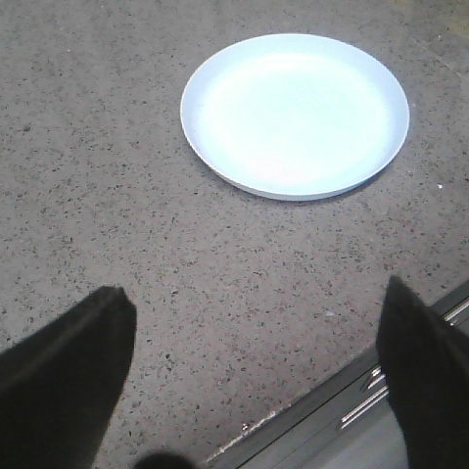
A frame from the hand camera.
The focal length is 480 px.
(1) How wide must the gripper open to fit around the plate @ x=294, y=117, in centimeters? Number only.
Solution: 18.1
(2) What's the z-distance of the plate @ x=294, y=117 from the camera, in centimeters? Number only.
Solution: 40.2
